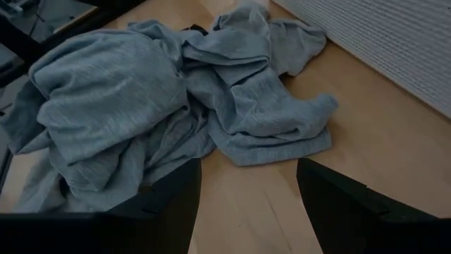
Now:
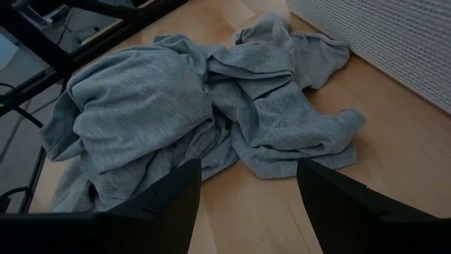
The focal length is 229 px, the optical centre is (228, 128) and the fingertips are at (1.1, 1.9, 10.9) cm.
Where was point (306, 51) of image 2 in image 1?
[283, 37]
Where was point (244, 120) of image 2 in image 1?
[221, 107]
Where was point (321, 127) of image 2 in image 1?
[296, 112]
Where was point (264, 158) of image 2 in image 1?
[241, 145]
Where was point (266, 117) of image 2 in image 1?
[242, 103]
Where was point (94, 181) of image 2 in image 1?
[64, 174]
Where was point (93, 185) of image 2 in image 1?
[63, 179]
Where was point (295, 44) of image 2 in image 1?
[272, 30]
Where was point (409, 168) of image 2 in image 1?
[379, 151]
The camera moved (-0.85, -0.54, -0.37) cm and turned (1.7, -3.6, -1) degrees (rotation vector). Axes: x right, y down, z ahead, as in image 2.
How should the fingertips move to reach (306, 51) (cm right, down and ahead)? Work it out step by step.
Same point in image 1: (283, 37)
Lens distortion: small
Corrected for the turn = (283, 37) rotated by (-1.7, 3.6, 1) degrees = (299, 44)
Shift in x = 299 - 306 = -7 px, too small to triangulate
Depth ≈ 26.2 cm
Right of the camera = (x - centre x) * depth / focal length = (306 - 228) * 26.2 / 229 = 8.9 cm
Down from the camera = (y - centre y) * depth / focal length = (51 - 128) * 26.2 / 229 = -8.8 cm
Offset = (right, down, depth) - fingertips = (8.9, -8.8, 26.2) - (1.1, 1.9, 10.9) = (7.8, -10.7, 15.3) cm
Would closing now pinch that exact spot? no
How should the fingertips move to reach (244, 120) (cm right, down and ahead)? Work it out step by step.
Same point in image 1: (221, 107)
Lens distortion: small
Corrected for the turn = (221, 107) rotated by (-1.7, 3.6, 1) degrees = (236, 114)
Shift in x = 236 - 244 = -8 px, too small to triangulate
Depth ≈ 21.2 cm
Right of the camera = (x - centre x) * depth / focal length = (244 - 228) * 21.2 / 229 = 1.5 cm
Down from the camera = (y - centre y) * depth / focal length = (120 - 128) * 21.2 / 229 = -0.7 cm
Offset = (right, down, depth) - fingertips = (1.5, -0.7, 21.2) - (1.1, 1.9, 10.9) = (0.4, -2.6, 10.3) cm
Would closing now pinch that exact spot? no
